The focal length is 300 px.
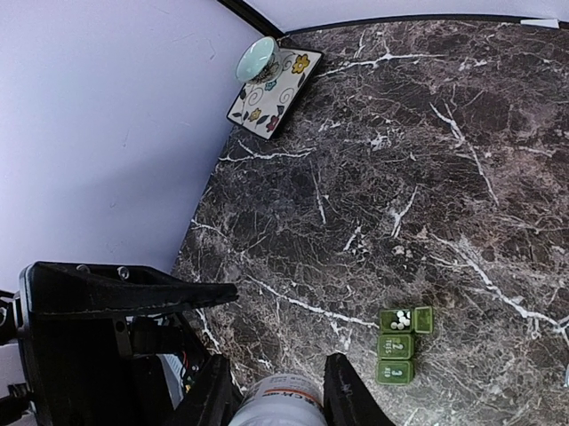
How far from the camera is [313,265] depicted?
1.419 feet

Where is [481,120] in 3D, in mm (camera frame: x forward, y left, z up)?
(307, -254, 116)

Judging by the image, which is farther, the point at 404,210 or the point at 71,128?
the point at 71,128

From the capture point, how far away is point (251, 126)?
2.034ft

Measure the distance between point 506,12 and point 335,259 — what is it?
1.517ft

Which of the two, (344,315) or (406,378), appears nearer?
(406,378)

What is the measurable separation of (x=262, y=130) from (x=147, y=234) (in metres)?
0.377

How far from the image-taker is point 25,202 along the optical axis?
0.501 meters

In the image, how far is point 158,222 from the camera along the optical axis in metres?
0.706

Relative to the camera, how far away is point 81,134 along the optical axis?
543 millimetres

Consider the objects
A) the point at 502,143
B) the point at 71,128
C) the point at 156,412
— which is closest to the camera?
the point at 156,412

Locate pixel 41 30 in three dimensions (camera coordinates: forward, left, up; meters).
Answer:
(0.413, 0.478, 0.373)

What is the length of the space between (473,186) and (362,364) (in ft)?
0.825

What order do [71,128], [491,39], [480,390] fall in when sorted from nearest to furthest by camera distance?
[480,390]
[491,39]
[71,128]

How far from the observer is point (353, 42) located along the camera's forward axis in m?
0.498

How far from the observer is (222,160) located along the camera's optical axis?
2.261 feet

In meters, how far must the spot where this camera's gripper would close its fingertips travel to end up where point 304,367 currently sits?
0.341

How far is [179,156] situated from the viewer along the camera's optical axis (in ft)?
2.272

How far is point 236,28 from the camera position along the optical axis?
680 millimetres

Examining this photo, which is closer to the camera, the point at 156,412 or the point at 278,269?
the point at 156,412

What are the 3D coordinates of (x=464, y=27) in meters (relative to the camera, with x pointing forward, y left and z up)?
(0.341, -0.285, 0.282)

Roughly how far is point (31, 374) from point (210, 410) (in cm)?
8.4

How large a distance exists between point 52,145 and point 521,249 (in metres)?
0.792

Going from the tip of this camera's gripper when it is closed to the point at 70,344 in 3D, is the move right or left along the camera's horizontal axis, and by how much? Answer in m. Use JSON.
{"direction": "left", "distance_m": 0.085}

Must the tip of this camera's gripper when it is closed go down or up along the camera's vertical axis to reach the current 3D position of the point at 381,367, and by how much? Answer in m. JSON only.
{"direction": "down", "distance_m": 0.118}

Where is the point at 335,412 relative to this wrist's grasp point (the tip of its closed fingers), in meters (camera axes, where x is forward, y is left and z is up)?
(-0.029, -0.015, 0.002)

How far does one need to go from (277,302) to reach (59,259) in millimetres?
521
